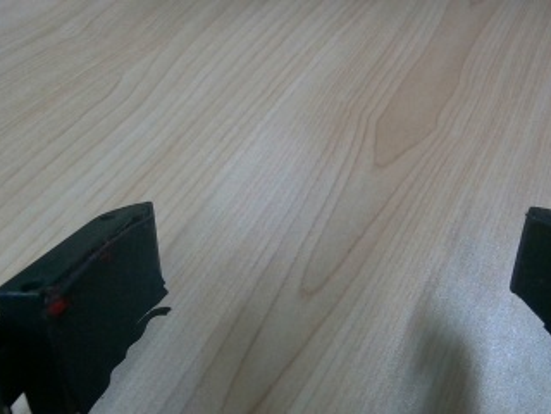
The distance between the lens and point (369, 131) is fifteen centimetres.
Between point (216, 61) and point (312, 250), the one that comes first in depth is point (312, 250).
Of point (310, 366) and point (314, 40), the camera is closer to point (310, 366).
Point (484, 209) is at a depth of thirteen centimetres.
